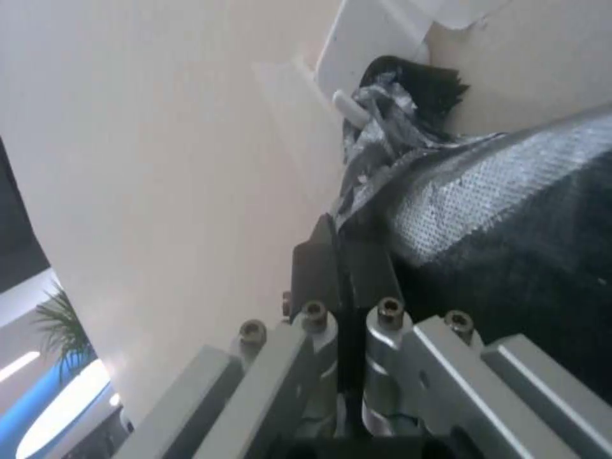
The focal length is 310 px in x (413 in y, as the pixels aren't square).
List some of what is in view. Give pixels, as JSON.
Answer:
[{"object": "wall hook", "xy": [350, 106]}]

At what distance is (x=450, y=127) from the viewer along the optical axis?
6.02 inches

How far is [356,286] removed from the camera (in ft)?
0.351

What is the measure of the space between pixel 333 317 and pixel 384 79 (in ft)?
0.319

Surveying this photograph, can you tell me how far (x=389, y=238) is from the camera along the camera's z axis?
0.127 m

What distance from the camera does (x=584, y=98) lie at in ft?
0.385

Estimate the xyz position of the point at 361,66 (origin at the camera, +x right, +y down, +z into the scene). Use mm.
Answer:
(29, -65, 165)

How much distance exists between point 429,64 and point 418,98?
0.043ft

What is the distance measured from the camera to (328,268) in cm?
11.5

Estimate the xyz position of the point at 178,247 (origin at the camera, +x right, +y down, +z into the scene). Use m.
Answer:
(-0.175, 0.019, 0.420)

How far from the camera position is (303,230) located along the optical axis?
251 mm

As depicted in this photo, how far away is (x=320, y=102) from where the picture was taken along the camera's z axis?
0.667 feet

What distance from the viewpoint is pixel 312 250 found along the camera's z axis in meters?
0.123

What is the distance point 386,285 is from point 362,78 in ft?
0.302
